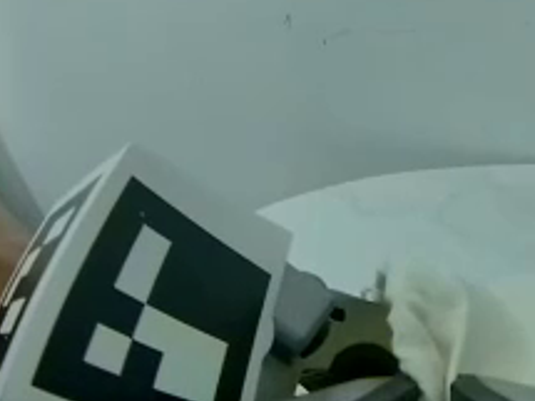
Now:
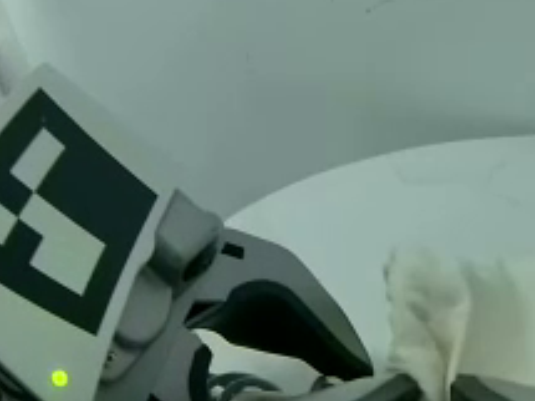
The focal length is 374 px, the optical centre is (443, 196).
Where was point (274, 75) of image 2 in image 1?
[233, 100]
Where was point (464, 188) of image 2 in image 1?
[421, 219]
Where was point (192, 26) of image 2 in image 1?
[149, 46]
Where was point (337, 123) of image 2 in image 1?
[295, 149]
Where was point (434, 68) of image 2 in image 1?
[392, 99]
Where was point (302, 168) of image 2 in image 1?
[259, 192]
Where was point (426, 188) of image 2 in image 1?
[385, 218]
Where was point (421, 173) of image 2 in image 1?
[380, 203]
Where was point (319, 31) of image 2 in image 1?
[279, 58]
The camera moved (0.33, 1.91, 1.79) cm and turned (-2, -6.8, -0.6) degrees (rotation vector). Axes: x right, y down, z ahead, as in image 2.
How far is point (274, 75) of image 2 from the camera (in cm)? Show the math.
Match in image 1: (233, 100)
Lens distortion: too large to triangulate
Estimated depth ≈ 60.9 cm
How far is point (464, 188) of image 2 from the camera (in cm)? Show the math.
Match in image 1: (421, 219)
Lens distortion: small
Without the rotation = (421, 219) rotated by (2, 6.8, 0.6) degrees = (465, 206)
Parallax in y = 206 − 188 = 18 px
Pixels from centre = 206 − 196 = 10 px
Depth = (focal length × move down − pixels from centre × move ahead) ÷ parallax = (374 × 1.91 − 10 × 1.79) ÷ 18 = (714.34 − 17.9) ÷ 18 = 696.44 ÷ 18 = 38.7 cm
